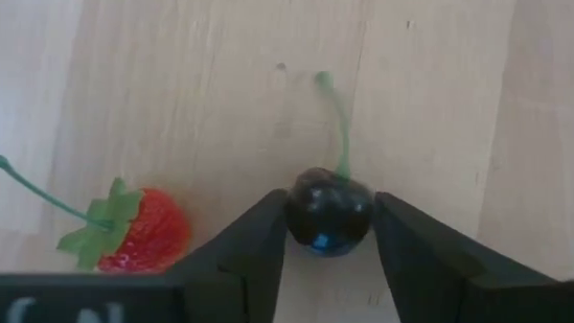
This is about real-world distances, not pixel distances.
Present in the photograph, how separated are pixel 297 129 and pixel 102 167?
63 millimetres

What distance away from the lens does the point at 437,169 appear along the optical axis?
105 millimetres

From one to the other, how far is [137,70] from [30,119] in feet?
0.124

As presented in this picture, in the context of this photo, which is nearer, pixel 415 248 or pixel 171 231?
pixel 415 248

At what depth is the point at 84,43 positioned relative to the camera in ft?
0.362

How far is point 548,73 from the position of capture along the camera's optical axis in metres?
0.103

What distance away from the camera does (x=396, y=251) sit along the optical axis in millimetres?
87

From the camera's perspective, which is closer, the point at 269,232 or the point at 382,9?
the point at 269,232

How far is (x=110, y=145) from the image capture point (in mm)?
110

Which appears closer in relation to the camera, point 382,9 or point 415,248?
point 415,248

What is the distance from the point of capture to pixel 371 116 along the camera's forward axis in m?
0.106

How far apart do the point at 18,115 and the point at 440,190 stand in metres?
0.136

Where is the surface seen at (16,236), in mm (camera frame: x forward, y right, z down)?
(111, -86, 24)

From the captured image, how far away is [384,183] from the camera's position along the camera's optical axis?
0.105 m

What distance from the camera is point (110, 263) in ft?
0.295

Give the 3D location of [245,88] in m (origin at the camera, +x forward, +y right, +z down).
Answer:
(0.108, -0.013, -0.023)

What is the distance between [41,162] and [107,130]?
0.078ft

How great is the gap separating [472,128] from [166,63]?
9.9 cm

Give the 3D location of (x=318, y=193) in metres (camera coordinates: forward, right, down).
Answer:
(0.097, 0.009, 0.009)

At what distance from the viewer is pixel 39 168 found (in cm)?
11.1
